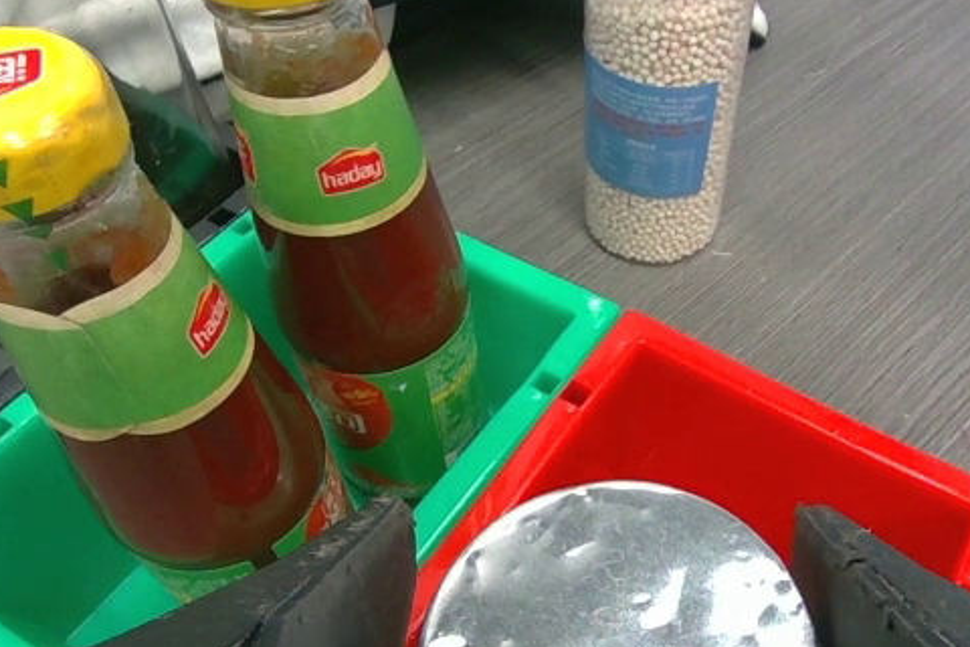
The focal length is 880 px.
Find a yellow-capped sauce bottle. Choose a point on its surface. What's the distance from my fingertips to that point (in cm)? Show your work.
Where the fingertips would meet: pixel (601, 525), depth ~ 14.9 cm
Yellow-capped sauce bottle: pixel (356, 233), depth ~ 19.8 cm
Forward = object depth - fingertip depth = 19.8 - 14.9 = 4.9 cm
Right of the fingertips ~ -5.6 cm
Down from the fingertips ~ -6.0 cm
Distance = sqrt(forward**2 + right**2 + down**2) = sqrt(4.9**2 + (-5.6)**2 + (-6.0)**2) = 9.6 cm
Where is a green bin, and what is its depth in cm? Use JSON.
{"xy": [35, 587], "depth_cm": 24.9}
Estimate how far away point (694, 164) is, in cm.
33.0
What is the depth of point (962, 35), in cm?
47.9
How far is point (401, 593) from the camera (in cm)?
14.1
